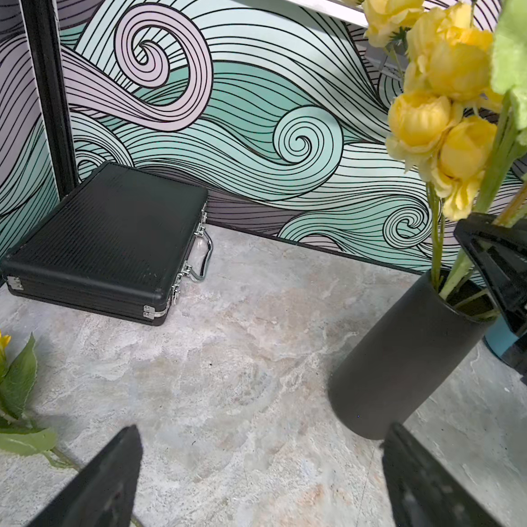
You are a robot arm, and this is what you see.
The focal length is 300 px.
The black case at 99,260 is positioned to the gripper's left.
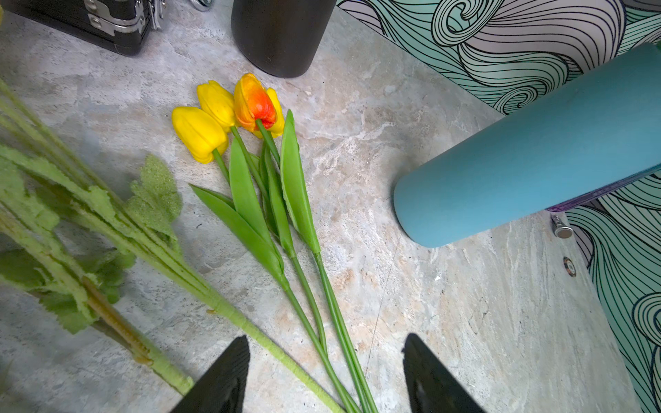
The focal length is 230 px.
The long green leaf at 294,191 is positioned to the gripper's left.
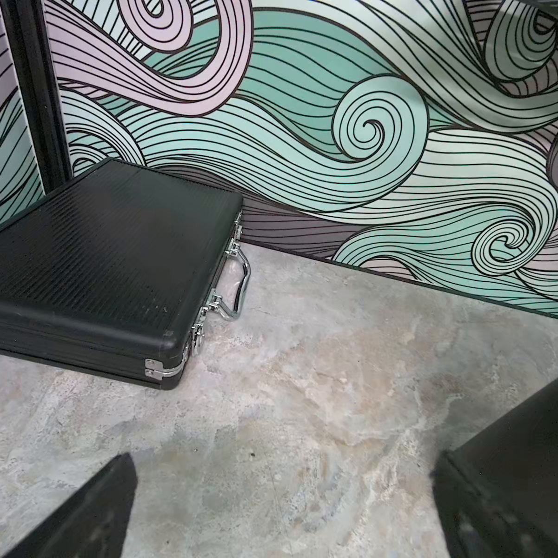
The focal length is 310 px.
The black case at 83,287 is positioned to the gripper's left.
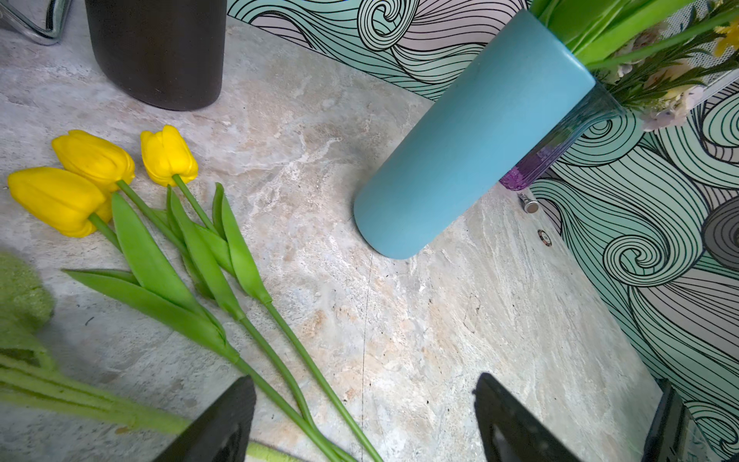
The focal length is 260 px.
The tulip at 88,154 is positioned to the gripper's left.
